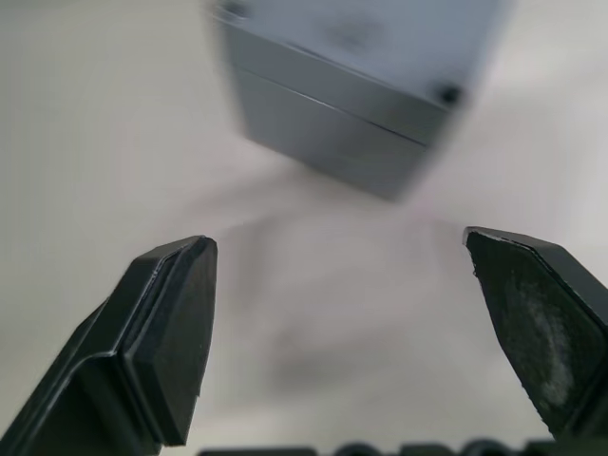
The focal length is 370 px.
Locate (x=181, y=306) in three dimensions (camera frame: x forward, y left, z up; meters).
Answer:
(0.070, 0.023, -0.015)

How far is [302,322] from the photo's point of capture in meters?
0.116

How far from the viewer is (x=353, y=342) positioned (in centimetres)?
11.4

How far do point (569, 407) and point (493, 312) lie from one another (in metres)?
0.026

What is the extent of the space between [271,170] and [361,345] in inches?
2.65

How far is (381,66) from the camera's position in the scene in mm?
89

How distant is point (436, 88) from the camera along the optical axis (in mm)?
89

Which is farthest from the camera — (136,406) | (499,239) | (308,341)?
(308,341)

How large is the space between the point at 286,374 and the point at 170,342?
2.04 inches

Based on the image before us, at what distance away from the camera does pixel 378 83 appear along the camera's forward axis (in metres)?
0.089

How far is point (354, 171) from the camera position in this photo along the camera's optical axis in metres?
0.127

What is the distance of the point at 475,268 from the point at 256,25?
82 mm

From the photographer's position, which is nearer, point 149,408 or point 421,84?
point 149,408

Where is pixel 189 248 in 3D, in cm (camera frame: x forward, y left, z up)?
(8.2, 2.5, -0.5)

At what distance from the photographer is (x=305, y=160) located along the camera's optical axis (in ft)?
0.439

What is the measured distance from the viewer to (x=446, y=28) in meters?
0.093

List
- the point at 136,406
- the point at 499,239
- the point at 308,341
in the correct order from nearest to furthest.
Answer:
the point at 136,406 < the point at 499,239 < the point at 308,341

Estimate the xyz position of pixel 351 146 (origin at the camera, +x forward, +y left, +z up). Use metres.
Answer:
(0.116, -0.014, 0.024)

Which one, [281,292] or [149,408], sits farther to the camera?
[281,292]

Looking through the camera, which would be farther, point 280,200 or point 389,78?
point 280,200

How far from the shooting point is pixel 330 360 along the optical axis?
11.2 cm

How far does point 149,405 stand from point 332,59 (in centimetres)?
8.1
